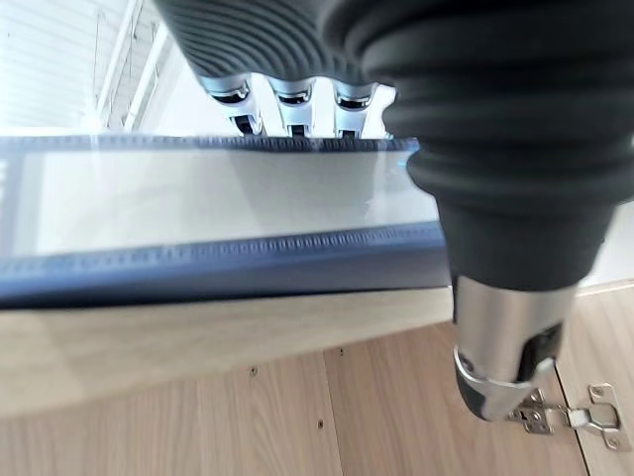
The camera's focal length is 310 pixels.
### I'd like to know the distance between the surface at column 353, row 80 and the surface at column 241, row 201. Answer in m. A rough figure will do. Tell me briefly.
I'd say 0.05 metres.

### In the actual world, the surface at column 374, row 317 is how far from the surface at column 475, row 329 (m)? A rough figure will do. Tell me briefly.
Around 0.05 metres.

### How far is the surface at column 578, row 155 located from the surface at column 207, row 274 (m)? A rough figure will do. Tell me briefly.
That's roughly 0.08 metres.

### Camera-to-surface at column 578, row 155 range (m)? A rough figure will do. Tell me briefly.
It's roughly 0.05 metres from the lens.

